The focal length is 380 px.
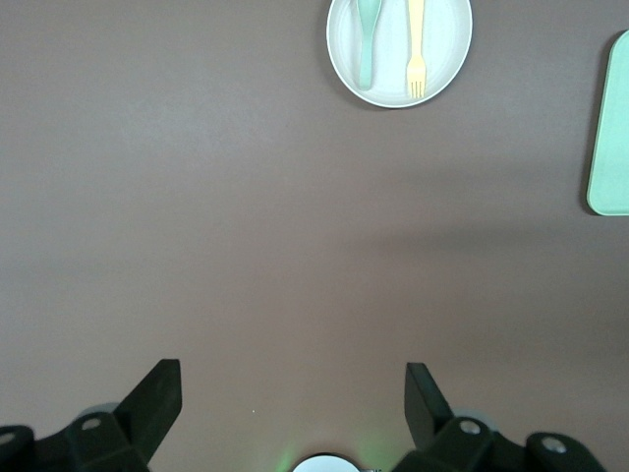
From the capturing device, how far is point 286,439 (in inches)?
28.01

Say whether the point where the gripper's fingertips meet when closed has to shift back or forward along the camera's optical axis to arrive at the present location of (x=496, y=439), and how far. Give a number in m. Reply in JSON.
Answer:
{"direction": "back", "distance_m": 0.059}

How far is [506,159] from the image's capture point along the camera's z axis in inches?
22.87

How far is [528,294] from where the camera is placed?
630mm

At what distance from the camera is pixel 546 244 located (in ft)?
2.000

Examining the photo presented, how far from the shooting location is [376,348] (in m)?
0.662

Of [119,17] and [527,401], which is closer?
[119,17]

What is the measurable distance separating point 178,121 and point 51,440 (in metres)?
0.550

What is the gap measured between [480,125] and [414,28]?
0.559ft

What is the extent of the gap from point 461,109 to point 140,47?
48.5cm

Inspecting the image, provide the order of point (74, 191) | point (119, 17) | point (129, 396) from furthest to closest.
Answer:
point (74, 191) > point (119, 17) > point (129, 396)

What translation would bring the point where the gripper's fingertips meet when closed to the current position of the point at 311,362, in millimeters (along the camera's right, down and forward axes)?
(-1, 153, 508)

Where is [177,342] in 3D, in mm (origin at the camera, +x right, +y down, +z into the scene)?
(-248, 181, 671)

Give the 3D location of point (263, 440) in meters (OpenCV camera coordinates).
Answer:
(-0.101, 0.376, 0.714)

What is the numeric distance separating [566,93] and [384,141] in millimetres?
273

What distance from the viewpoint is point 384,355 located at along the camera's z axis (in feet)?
2.179

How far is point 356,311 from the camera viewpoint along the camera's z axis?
2.123 ft

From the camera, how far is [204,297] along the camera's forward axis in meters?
0.650

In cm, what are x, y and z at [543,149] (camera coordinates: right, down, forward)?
(34.3, -13.7, 57.5)

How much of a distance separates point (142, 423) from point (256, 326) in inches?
21.71

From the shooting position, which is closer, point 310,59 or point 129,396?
point 129,396

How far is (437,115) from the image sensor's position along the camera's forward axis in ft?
1.867

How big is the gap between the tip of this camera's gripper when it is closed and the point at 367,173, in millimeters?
467

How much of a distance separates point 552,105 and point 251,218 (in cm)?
48.8

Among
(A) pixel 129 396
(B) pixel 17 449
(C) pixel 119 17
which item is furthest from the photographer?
(C) pixel 119 17

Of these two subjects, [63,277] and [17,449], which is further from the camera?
[63,277]

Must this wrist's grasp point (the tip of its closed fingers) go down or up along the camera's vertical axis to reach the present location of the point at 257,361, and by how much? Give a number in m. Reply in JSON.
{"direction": "down", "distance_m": 0.153}
